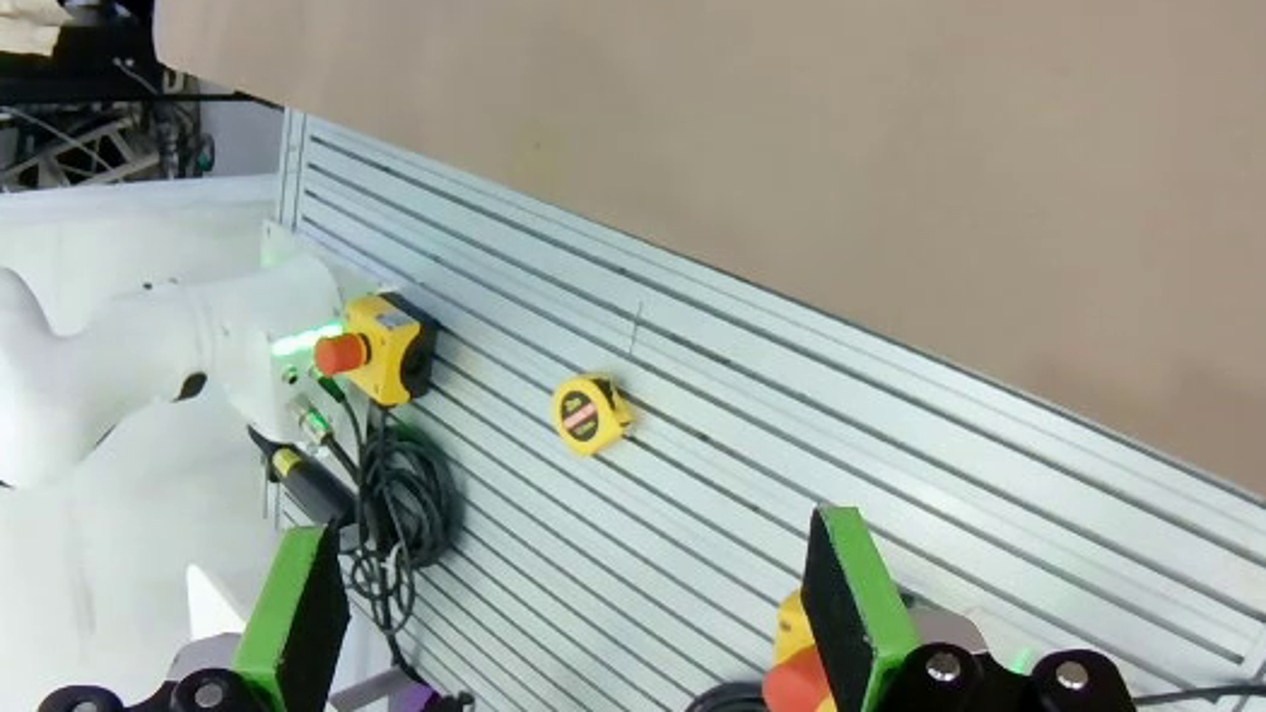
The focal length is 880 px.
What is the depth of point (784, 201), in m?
0.39
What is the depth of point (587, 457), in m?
0.69
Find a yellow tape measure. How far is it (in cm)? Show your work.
Position in the image: (584, 409)
Edges: (567, 379), (611, 445)
Apparent size = √((611 − 567)² + (445 − 379)²) = 79 px
Actual size ≈ 6.0 cm
Distance = focal length × actual size ÷ apparent size = 880 × 6.0 ÷ 79 = 66.8 cm
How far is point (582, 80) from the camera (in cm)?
46.4
